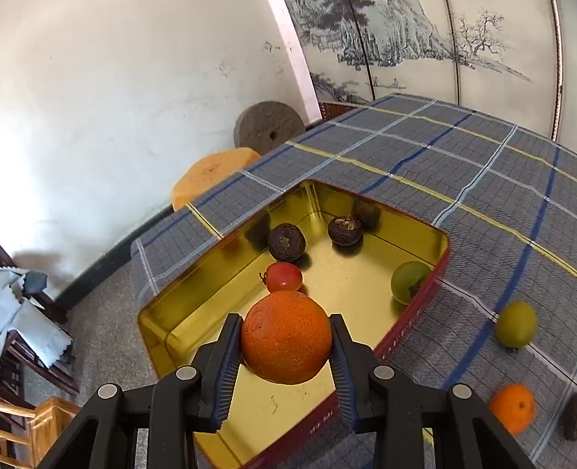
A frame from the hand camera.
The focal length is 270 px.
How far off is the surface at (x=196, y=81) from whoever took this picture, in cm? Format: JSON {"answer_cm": 127.7}
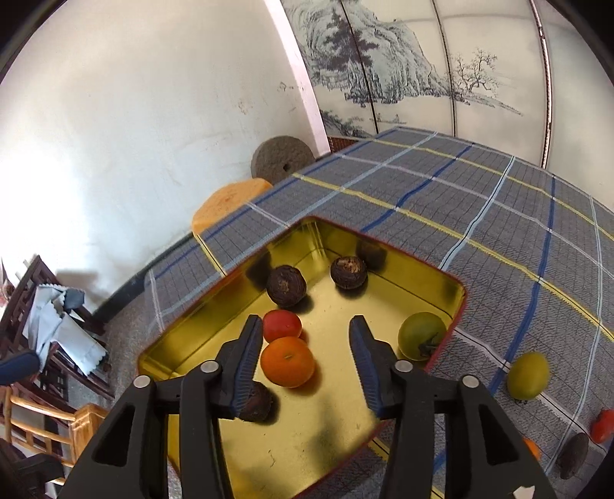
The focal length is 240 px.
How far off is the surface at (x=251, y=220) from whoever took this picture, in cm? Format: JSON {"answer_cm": 36.8}
